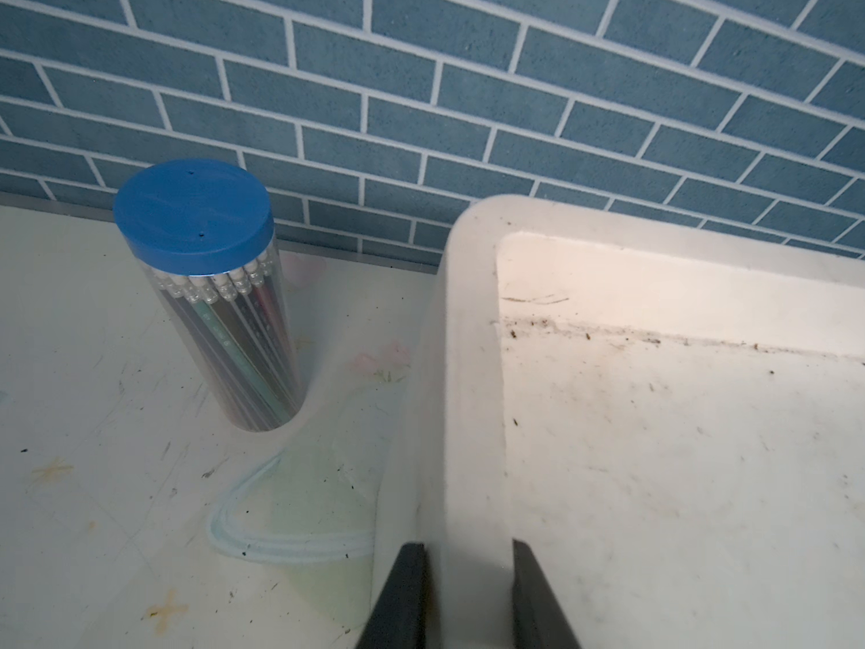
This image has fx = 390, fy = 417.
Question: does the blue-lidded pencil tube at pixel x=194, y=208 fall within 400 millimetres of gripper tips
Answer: Yes

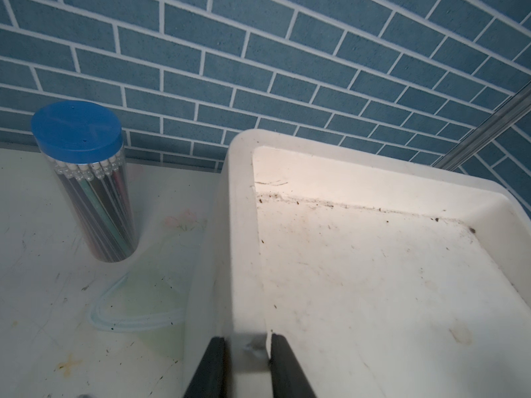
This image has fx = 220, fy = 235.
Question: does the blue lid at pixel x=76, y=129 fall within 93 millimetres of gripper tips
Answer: No

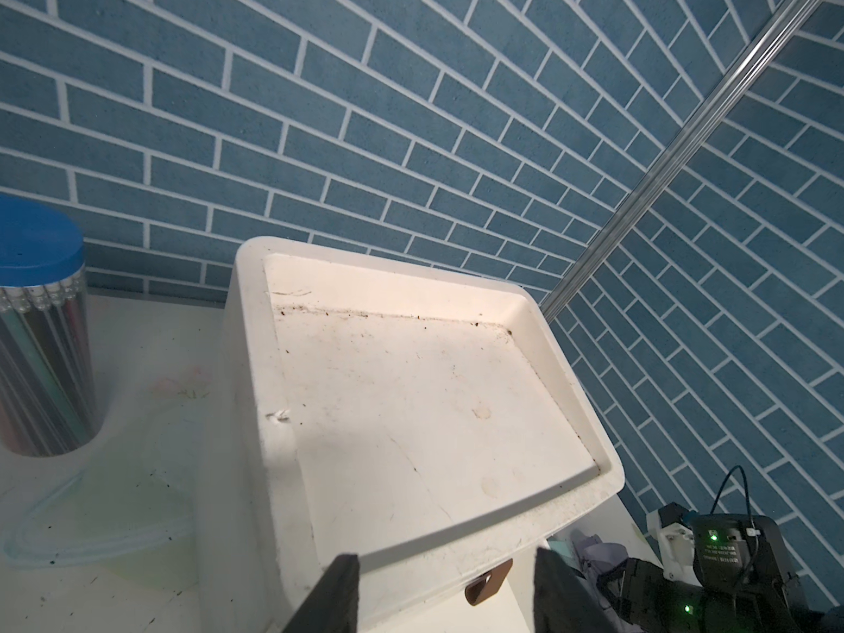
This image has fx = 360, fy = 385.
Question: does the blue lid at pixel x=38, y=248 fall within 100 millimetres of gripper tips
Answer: No

